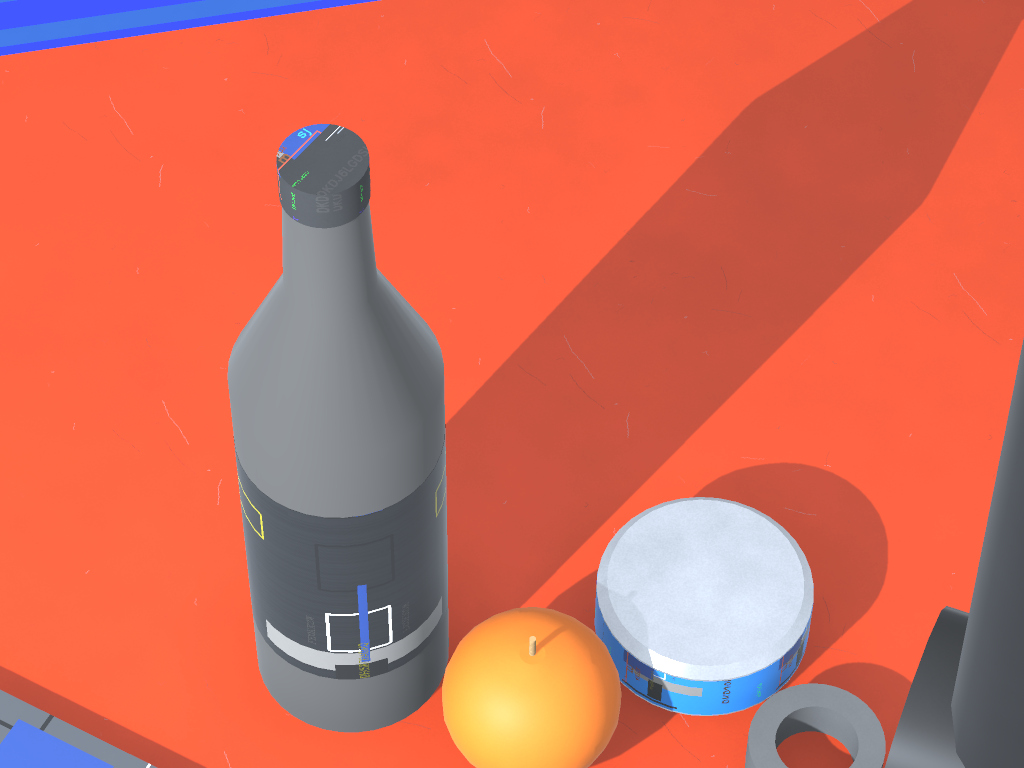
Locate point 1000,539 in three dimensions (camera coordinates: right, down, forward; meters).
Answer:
(0.142, 0.045, 0.956)

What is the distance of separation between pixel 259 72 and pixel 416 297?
0.483ft

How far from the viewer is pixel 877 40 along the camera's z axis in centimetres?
149.6

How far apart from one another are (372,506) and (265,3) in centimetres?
156.1

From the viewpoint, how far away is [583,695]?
122.7cm

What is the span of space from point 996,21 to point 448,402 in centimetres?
32.9

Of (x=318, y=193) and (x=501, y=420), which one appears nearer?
(x=318, y=193)

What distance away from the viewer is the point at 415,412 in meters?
1.136

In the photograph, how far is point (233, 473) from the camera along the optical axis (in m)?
1.353

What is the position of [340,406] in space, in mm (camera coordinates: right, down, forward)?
(-58, 8, 1120)

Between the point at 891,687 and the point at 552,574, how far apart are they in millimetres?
143

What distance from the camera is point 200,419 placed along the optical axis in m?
1.369

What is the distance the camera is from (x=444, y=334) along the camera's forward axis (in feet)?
4.579

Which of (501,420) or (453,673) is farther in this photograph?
(501,420)

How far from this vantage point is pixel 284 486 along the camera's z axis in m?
1.152

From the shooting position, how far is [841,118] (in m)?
1.469

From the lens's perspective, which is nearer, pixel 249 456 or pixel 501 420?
pixel 249 456
